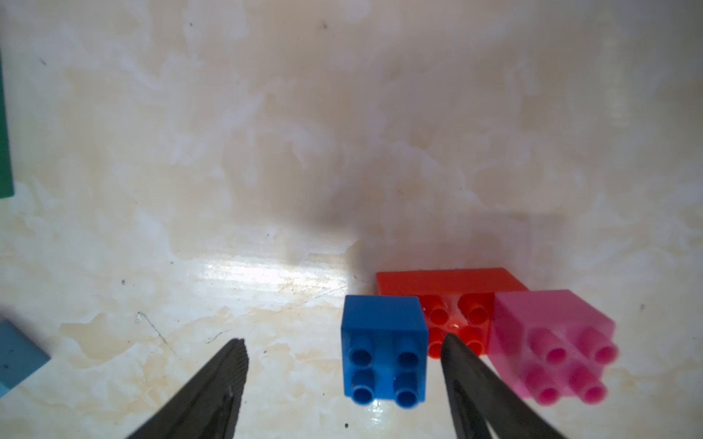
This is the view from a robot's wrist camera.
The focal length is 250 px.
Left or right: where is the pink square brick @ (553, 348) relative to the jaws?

right

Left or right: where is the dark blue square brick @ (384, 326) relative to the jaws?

right

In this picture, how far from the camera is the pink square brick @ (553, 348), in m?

0.083

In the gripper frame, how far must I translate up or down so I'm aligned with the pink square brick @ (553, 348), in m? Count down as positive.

-0.013

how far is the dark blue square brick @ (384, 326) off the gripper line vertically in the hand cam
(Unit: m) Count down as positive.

-0.013

